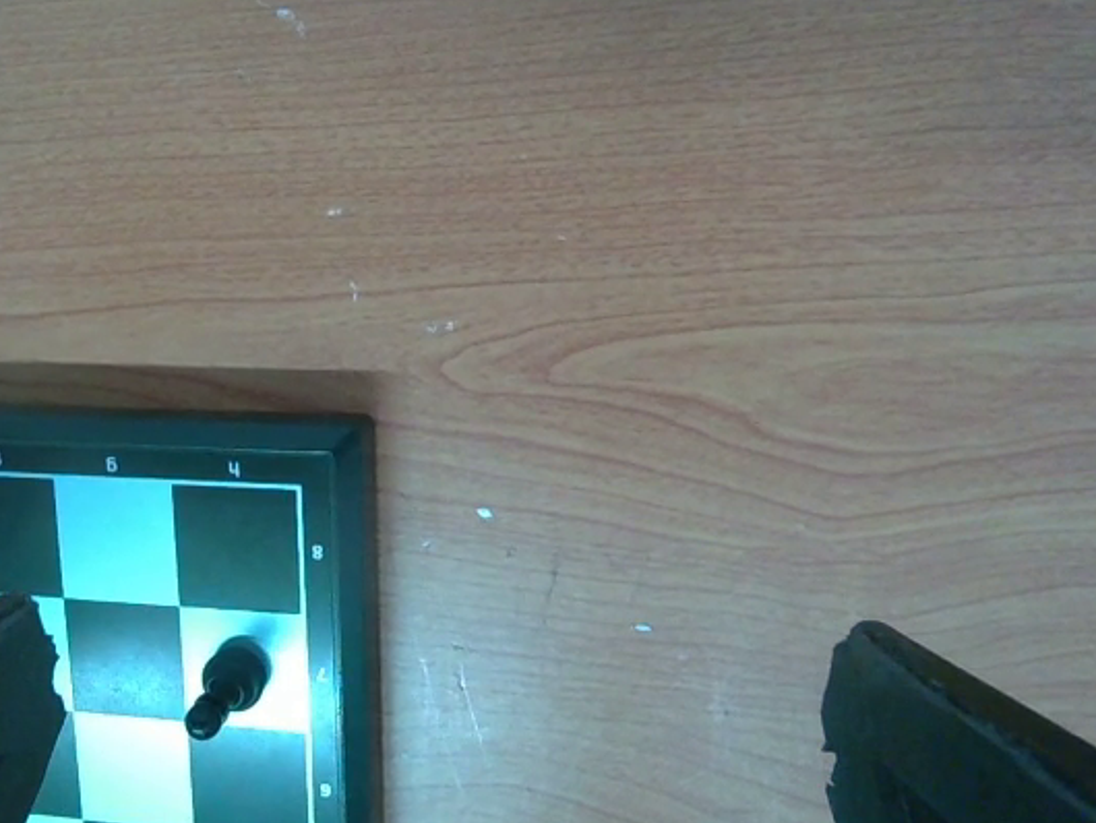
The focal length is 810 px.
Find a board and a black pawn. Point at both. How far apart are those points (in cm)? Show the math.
Board: pixel (162, 536), depth ≈ 19.8 cm
Black pawn: pixel (236, 675), depth ≈ 19.5 cm
Gap in the image plane ≈ 3.8 cm
Depth gap = 19.8 − 19.5 = 0.3 cm
Total distance = √(gap in the image plane² + depth gap²) = √(3.8² + 0.3²) = 3.8 cm
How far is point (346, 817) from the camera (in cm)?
20.3
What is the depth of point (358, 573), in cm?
19.5
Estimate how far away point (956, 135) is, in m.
0.172
